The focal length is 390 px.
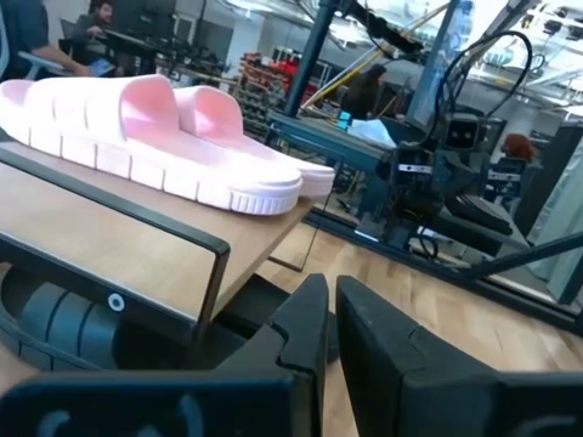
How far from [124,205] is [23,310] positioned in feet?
0.70

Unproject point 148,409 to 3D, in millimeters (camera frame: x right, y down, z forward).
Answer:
(-13, 17, 35)

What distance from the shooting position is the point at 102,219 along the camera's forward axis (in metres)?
0.22

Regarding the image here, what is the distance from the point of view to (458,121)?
54.5 cm

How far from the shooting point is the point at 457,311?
641 mm

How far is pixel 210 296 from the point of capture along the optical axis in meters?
0.17

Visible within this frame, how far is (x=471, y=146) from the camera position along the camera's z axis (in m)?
0.54

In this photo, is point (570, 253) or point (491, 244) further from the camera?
point (491, 244)

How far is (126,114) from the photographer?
310 millimetres

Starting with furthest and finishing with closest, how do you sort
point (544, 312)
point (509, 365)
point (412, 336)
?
point (544, 312) → point (509, 365) → point (412, 336)

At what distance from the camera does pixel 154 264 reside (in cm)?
19.8

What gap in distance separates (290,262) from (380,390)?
0.55m

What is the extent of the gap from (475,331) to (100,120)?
22.52 inches

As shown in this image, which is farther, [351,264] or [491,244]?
[491,244]

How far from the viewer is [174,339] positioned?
0.17 metres

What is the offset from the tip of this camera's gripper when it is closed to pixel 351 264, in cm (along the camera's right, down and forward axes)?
(9.4, 5.9, 57.6)

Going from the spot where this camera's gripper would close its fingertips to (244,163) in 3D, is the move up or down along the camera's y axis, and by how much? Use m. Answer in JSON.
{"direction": "up", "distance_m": 0.065}

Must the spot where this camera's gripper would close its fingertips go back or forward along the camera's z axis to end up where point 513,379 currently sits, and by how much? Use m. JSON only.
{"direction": "back", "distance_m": 0.075}

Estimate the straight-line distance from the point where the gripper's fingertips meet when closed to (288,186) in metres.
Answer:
0.20

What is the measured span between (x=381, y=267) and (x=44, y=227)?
59.9 cm

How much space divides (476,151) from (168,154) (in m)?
0.42

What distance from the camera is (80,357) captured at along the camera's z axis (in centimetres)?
28.7

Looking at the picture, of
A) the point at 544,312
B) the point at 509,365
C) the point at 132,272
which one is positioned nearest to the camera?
the point at 132,272

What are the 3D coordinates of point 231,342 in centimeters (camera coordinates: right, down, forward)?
(-5.3, 10.9, 34.5)

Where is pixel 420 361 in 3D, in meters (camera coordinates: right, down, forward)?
(0.020, 0.022, 0.060)

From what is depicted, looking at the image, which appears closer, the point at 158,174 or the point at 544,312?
the point at 158,174

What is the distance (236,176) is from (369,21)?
104.8cm
